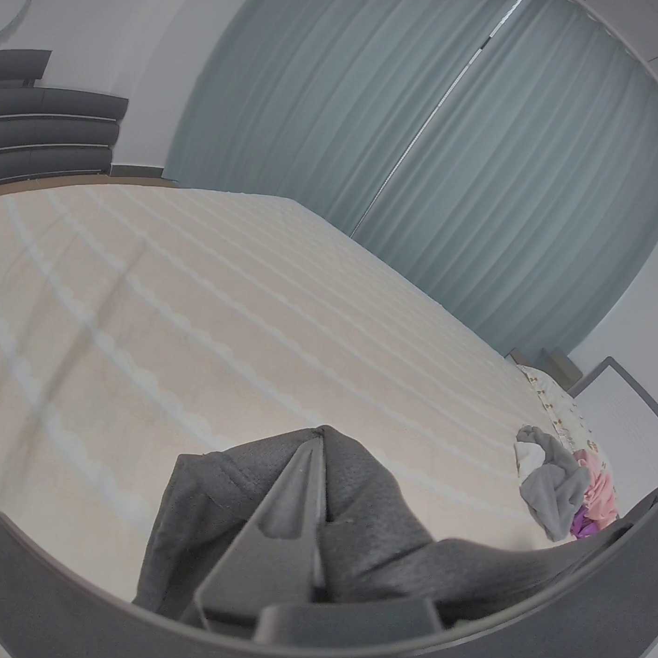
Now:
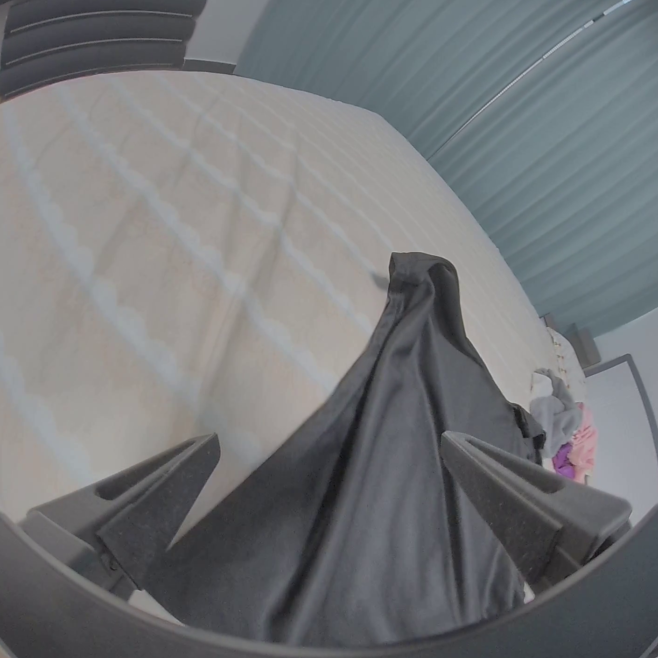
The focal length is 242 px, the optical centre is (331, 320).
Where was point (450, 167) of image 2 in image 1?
[375, 235]
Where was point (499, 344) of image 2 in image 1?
[460, 438]
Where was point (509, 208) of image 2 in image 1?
[443, 259]
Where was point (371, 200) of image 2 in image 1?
[234, 308]
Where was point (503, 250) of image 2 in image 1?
[449, 302]
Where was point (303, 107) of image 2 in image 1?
[179, 206]
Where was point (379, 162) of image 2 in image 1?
[269, 251]
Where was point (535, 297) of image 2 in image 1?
[496, 337]
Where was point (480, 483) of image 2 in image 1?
on the gripper
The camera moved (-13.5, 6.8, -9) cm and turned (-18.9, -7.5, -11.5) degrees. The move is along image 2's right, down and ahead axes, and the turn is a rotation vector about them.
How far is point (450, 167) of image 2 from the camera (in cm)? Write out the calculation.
In image 1: (375, 235)
Lens distortion: too large to triangulate
Depth by eye ~ 116.8 cm
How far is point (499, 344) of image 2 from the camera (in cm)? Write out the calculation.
In image 1: (460, 438)
Lens distortion: too large to triangulate
Depth by eye ~ 45.4 cm
